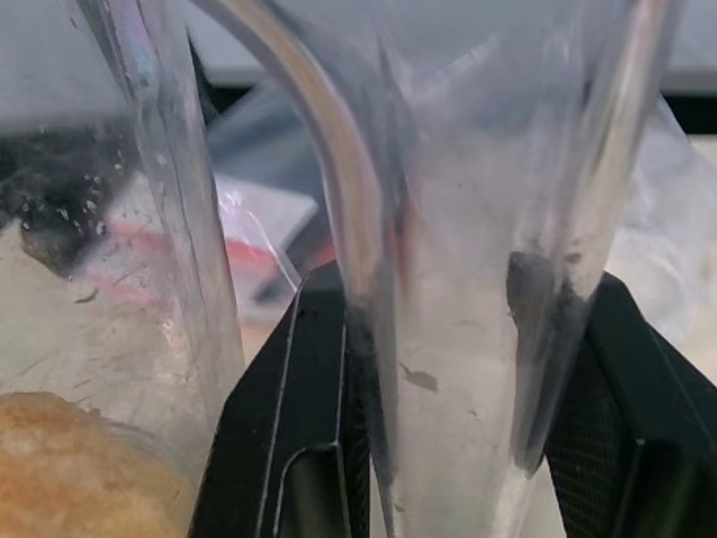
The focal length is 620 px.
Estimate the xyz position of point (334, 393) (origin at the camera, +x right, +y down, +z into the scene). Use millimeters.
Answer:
(-3, 13, 65)

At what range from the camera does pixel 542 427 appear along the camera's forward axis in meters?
0.08

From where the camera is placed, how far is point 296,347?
0.229 ft

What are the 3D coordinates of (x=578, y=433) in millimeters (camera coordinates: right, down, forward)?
(25, 19, 71)

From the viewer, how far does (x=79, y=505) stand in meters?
0.10

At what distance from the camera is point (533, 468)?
86 millimetres

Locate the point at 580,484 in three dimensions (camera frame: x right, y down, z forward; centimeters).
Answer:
(2.5, 2.4, 7.1)

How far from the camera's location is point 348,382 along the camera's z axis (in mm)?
68

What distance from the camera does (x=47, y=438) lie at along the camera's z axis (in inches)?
4.28

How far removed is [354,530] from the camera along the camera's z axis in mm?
68

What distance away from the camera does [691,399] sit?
65mm

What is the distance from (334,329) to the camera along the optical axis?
0.07 metres
